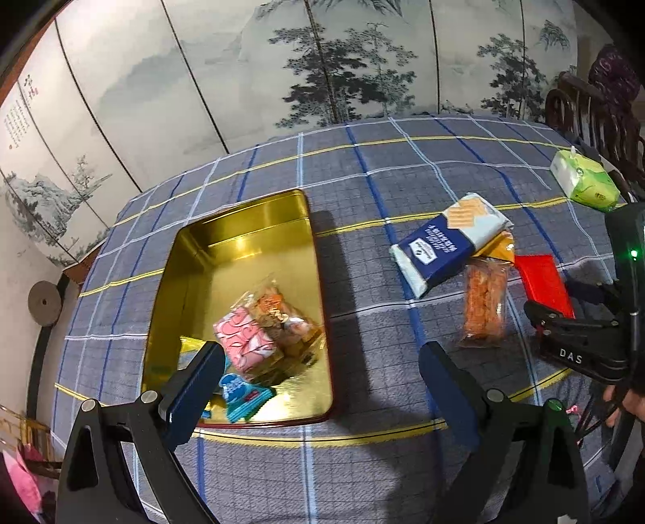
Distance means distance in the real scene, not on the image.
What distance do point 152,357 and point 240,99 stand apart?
0.96 metres

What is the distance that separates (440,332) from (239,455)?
0.20 m

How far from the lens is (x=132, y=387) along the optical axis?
0.22 m

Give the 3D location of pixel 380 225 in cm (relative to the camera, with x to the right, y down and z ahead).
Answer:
(6.8, -5.7, 27.7)

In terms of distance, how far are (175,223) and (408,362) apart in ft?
1.41

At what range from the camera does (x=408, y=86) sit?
0.76m

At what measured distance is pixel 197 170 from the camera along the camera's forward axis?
0.52 meters

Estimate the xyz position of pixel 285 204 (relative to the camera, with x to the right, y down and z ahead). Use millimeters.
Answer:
(-43, -83, 284)

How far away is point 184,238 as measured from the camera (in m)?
0.29

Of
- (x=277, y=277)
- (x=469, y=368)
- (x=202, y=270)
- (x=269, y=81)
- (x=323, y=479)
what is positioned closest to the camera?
(x=323, y=479)

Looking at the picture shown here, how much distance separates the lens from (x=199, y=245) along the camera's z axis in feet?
1.01

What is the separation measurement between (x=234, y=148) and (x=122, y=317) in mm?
910

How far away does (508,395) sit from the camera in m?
0.14

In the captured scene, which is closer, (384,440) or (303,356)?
(384,440)

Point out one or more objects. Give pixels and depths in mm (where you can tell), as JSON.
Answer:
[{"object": "painted screen", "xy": [282, 61]}, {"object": "plaid-covered desk", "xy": [363, 181], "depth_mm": 334}, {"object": "gold tin", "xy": [246, 226], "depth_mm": 305}, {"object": "pink pack", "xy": [246, 347], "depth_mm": 158}]

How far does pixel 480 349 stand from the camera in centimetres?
17.3

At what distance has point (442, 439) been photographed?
0.14 metres

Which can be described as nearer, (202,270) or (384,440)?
(384,440)
